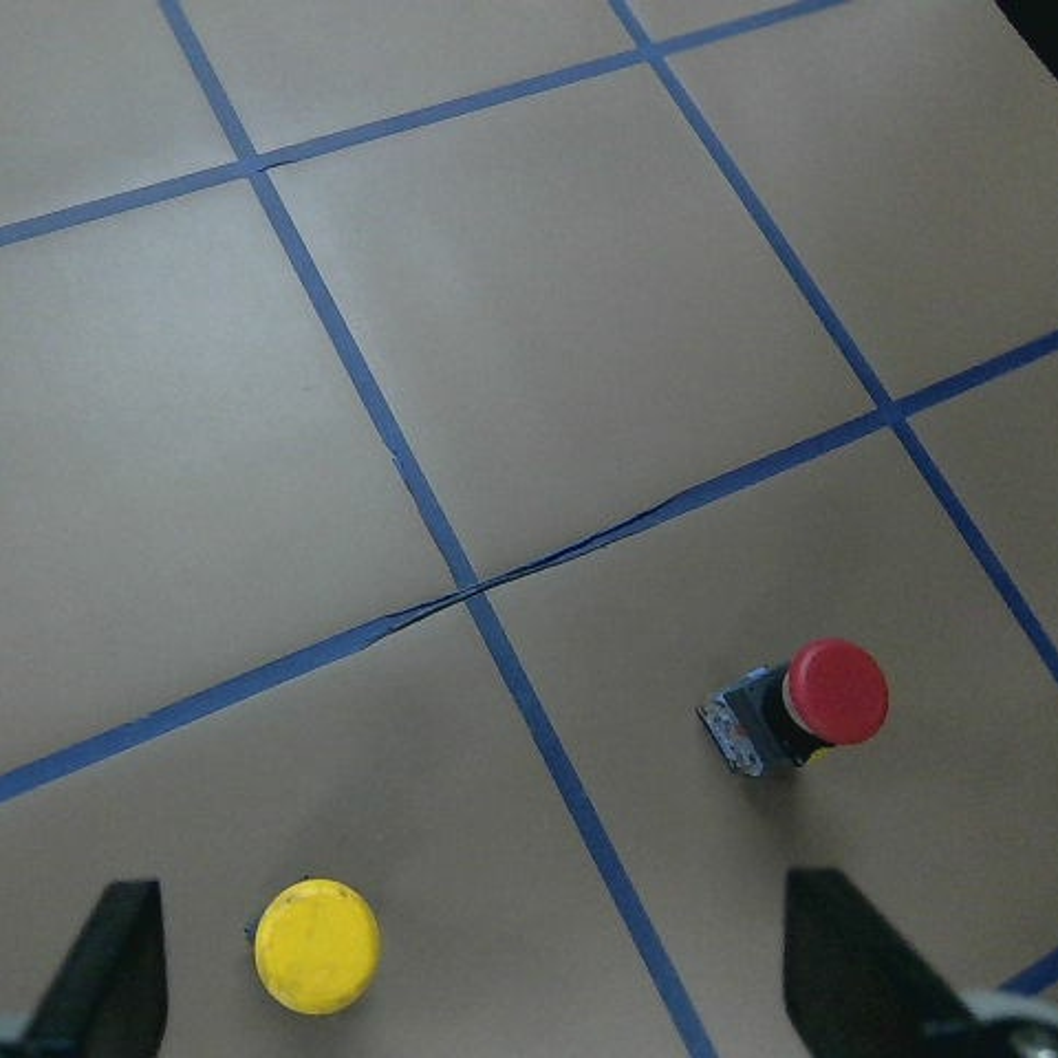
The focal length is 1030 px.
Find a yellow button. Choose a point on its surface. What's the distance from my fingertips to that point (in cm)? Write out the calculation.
Where the fingertips would meet: pixel (465, 898), depth ~ 16.0 cm
Yellow button: pixel (320, 935), depth ~ 31.1 cm
Ahead = object depth - fingertip depth = 31.1 - 16.0 = 15.1 cm
Right of the fingertips ~ -3.3 cm
Down from the fingertips ~ 6.6 cm
Distance = sqrt(ahead**2 + right**2 + down**2) = sqrt(15.1**2 + (-3.3)**2 + 6.6**2) = 16.8 cm
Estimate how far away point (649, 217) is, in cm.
51.8
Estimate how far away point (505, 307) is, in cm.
48.8
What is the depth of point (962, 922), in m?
0.42
